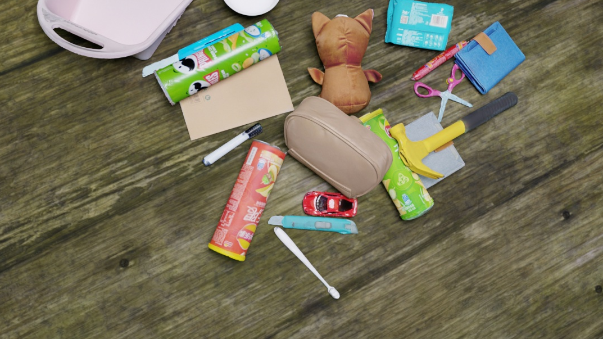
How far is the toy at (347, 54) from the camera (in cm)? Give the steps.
Opposite edges: (345, 14), (345, 113)
Actual span across the view ≈ 19.0 cm
Span in the image = 113 − 14 = 99 px
Focal length ≈ 520 px
Depth = focal length × actual span / span in the image = 520 × 19.0 / 99 = 99.8 cm
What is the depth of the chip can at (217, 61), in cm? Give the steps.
Opposite edges: (162, 89), (277, 32)
Actual span across the view ≈ 24.3 cm
Span in the image = √((277 − 162)² + (89 − 32)²) = 128 px
Depth = focal length × actual span / span in the image = 520 × 24.3 / 128 = 98.7 cm
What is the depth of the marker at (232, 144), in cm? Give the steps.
Opposite edges: (203, 163), (261, 126)
Actual span across the view ≈ 13.3 cm
Span in the image = √((261 − 203)² + (163 − 126)²) = 69 px
Depth = focal length × actual span / span in the image = 520 × 13.3 / 69 = 100.2 cm
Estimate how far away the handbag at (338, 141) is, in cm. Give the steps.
Opposite edges: (289, 113), (381, 181)
Actual span across the view ≈ 21.1 cm
Span in the image = √((381 − 289)² + (181 − 113)²) = 114 px
Depth = focal length × actual span / span in the image = 520 × 21.1 / 114 = 96.2 cm
